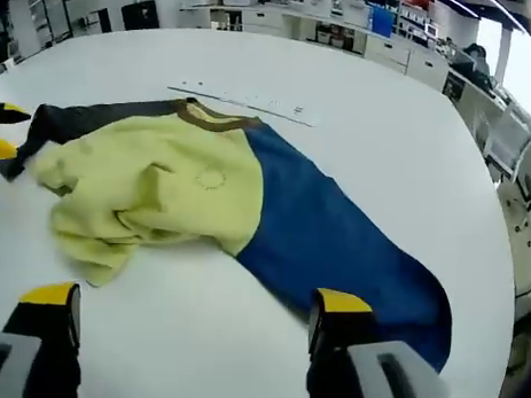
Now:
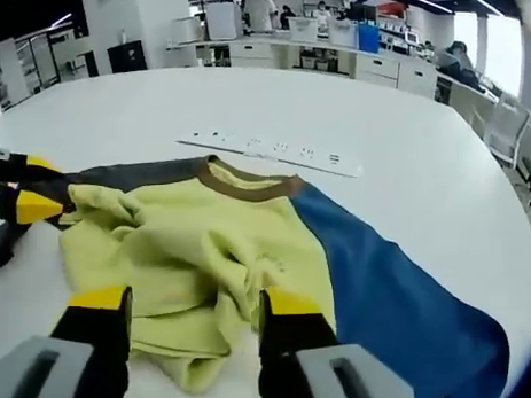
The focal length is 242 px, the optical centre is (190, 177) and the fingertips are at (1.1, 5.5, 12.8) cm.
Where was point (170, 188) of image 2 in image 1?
[151, 119]
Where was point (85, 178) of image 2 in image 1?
[90, 111]
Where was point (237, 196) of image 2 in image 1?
[203, 127]
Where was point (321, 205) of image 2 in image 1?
[270, 139]
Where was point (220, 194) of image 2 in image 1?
[190, 124]
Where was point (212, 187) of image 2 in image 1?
[186, 120]
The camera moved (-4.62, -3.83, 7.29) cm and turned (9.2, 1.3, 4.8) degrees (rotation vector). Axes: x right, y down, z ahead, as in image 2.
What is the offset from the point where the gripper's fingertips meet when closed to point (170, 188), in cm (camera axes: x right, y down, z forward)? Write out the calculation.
Match in image 1: (151, 119)
Lens distortion: small
With the camera's turn undone = (151, 119) rotated by (-9.2, -1.3, -4.8) degrees = (143, 162)
Shift in x = 143 - 170 = -27 px
Pixels from centre = 143 - 190 = -47 px
Depth = (focal length · move right - pixels from centre · move ahead) / shift = (242 · (-4.62) - (-47) · 7.29) / (-27) = (-1118.04 - (-342.63)) / (-27) = -775.41 / (-27) = 28.7 cm
Right of the camera = (x - centre x) · depth / focal length = (170 - 190) · 28.7 / 242 = -2.4 cm
Down from the camera = (y - centre y) · depth / focal length = (188 - 177) · 28.7 / 242 = 1.3 cm
Offset = (right, down, depth) - fingertips = (-2.4, 1.3, 28.7) - (1.1, 5.5, 12.8) = (-3.5, -4.2, 15.9) cm
Would closing now pinch that exact spot? no
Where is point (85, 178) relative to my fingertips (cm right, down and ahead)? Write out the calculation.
Match in image 1: (90, 111)
Lens distortion: too large to triangulate
Depth by eye ≈ 33.1 cm
Right of the camera ≈ -15.3 cm
Down from the camera ≈ 0.1 cm
Offset = (right, down, depth) - fingertips = (-15.3, 0.1, 33.1) - (1.1, 5.5, 12.8) = (-16.4, -5.4, 20.3) cm
Would closing now pinch that exact spot? no
